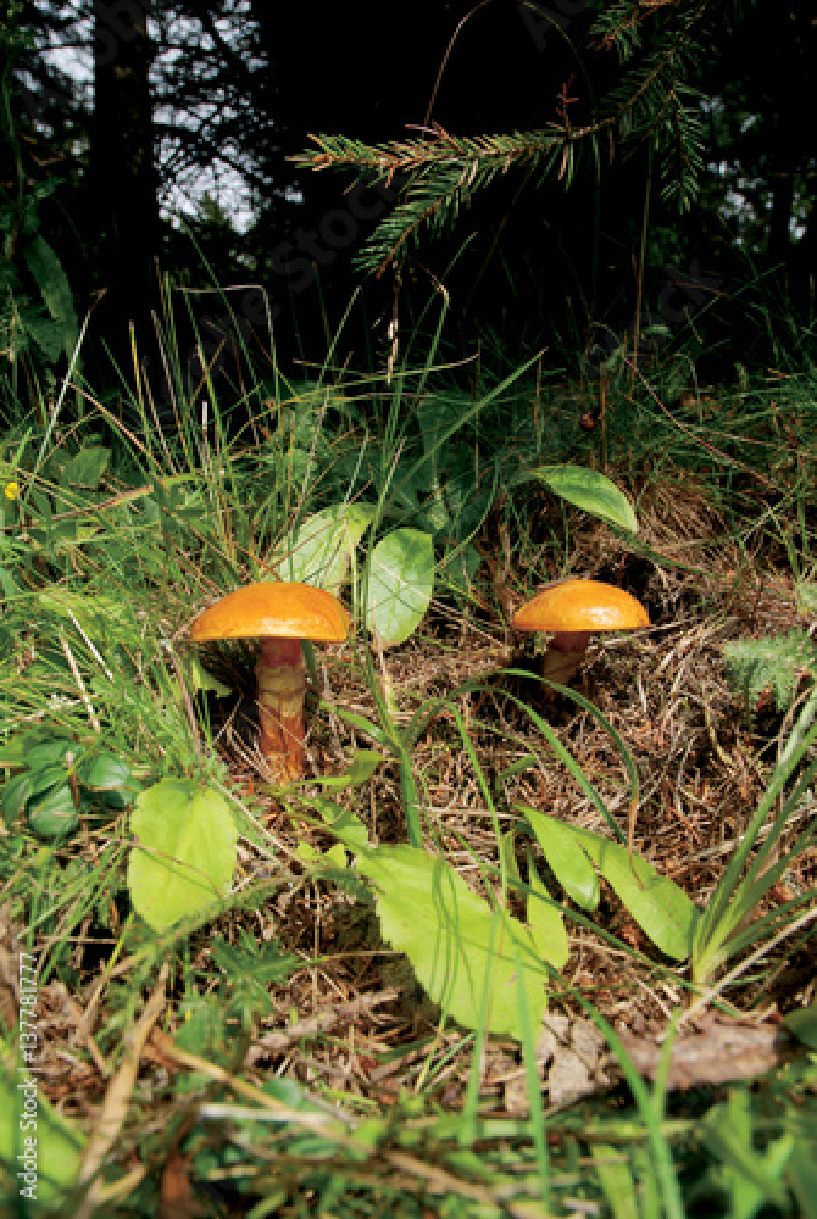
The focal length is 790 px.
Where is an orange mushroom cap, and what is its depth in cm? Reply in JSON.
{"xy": [274, 615], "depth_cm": 33.2}
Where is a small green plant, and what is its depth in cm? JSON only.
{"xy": [179, 852], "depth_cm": 29.6}
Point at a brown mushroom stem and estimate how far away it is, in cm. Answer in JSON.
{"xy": [281, 705], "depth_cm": 38.1}
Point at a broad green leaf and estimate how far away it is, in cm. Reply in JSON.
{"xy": [457, 942], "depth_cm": 28.1}
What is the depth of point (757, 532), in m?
0.488
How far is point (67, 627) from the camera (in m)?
0.393
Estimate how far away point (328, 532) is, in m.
0.456
